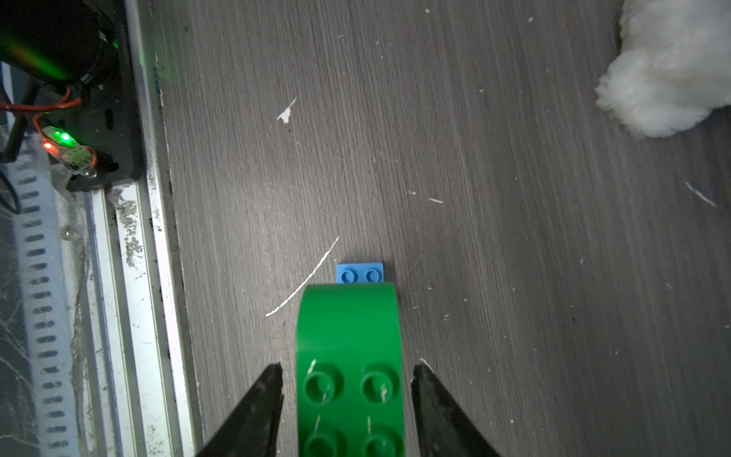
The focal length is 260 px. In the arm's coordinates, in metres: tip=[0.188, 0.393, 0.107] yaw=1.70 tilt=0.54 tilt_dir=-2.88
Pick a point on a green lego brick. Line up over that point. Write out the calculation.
Green lego brick: at (348, 334)
Spot straight below the gripper: (353, 376)
Error right in the image ~ 0.000 m
Error up in the image ~ 0.020 m
Image right, in the arm's axes = (cos(yaw), sin(yaw)) = (cos(1.70), sin(1.70)) = (-0.129, 0.992)
Image up, in the arm's axes = (-sin(yaw), cos(yaw)) = (-0.992, -0.129)
Move = error right * image right + error up * image up = 0.000 * (-0.129, 0.992) + 0.020 * (-0.992, -0.129) = (-0.020, -0.003) m
Goal = tip + move = (0.188, 0.393) + (-0.020, -0.003) = (0.168, 0.390) m
Length of the move = sqrt((-0.020)**2 + (-0.003)**2) = 0.02022 m
Lined up before moving (within 0.02 m)? 0.02022 >= 0.02, so no
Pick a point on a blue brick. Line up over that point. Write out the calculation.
Blue brick: at (354, 273)
Spot straight below the gripper: (353, 376)
Error right in the image ~ -0.006 m
Error up in the image ~ 0.029 m
Image right, in the arm's axes = (cos(yaw), sin(yaw)) = (cos(1.70), sin(1.70)) = (-0.129, 0.992)
Image up, in the arm's axes = (-sin(yaw), cos(yaw)) = (-0.992, -0.129)
Move = error right * image right + error up * image up = -0.006 * (-0.129, 0.992) + 0.029 * (-0.992, -0.129) = (-0.028, -0.010) m
Goal = tip + move = (0.188, 0.393) + (-0.028, -0.010) = (0.160, 0.383) m
Length of the move = sqrt((-0.028)**2 + (-0.010)**2) = 0.030 m
Lined up before moving (within 0.02 m)? 0.030 >= 0.02, so no
